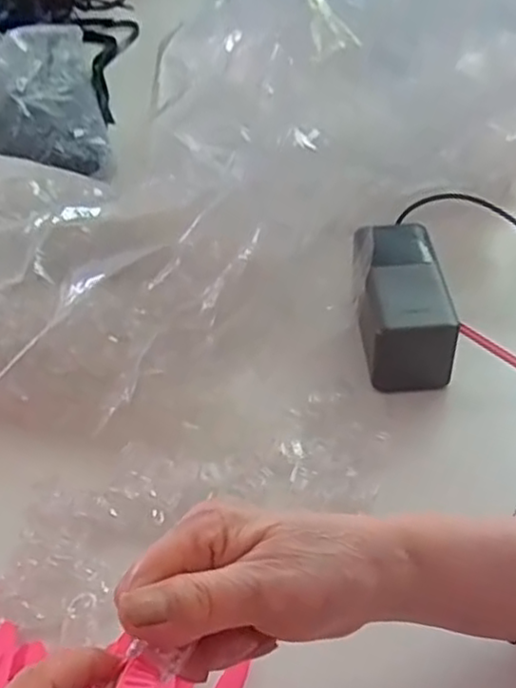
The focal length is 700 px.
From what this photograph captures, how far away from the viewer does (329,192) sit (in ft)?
1.901

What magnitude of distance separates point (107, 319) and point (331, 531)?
29.4 centimetres

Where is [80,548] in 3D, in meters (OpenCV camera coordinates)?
(-0.099, 0.115, 0.378)

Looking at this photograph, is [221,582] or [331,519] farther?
[331,519]

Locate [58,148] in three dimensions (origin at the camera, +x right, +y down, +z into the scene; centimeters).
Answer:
(-18.9, -17.3, 75.7)

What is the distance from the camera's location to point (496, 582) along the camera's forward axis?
267mm

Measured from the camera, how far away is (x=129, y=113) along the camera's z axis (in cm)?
110.6

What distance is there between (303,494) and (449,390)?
0.443 ft

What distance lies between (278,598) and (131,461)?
0.216 metres

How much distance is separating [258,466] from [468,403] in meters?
0.149

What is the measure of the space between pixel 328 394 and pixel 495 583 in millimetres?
217

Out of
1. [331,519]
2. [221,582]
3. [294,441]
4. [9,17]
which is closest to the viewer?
[221,582]

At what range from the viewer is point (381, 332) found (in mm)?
455

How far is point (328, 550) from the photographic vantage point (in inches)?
9.64

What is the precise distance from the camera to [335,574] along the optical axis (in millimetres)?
241

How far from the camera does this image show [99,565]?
37.1 cm

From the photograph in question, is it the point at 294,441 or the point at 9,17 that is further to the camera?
the point at 9,17

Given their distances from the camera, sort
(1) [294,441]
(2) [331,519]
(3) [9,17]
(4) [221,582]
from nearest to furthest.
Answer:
(4) [221,582], (2) [331,519], (1) [294,441], (3) [9,17]

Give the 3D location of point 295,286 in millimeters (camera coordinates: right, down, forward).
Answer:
(32, -39, 597)

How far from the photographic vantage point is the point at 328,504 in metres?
0.394

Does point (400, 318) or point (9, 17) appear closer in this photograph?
point (400, 318)

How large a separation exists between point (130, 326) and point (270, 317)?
0.120 m

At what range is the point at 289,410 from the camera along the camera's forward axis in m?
0.461
